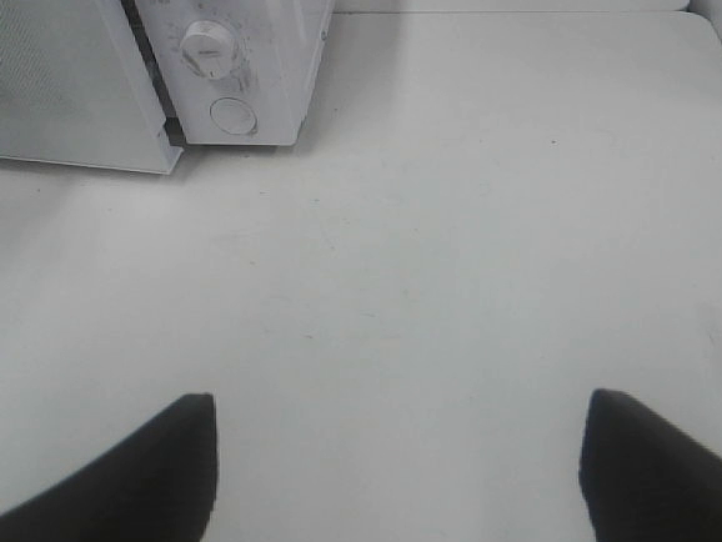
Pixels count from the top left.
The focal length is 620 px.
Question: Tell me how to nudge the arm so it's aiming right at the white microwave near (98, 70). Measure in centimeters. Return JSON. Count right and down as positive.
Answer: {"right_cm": -21.3, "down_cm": -4.8}

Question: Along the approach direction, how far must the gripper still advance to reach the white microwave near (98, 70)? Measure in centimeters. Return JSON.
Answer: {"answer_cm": 38.8}

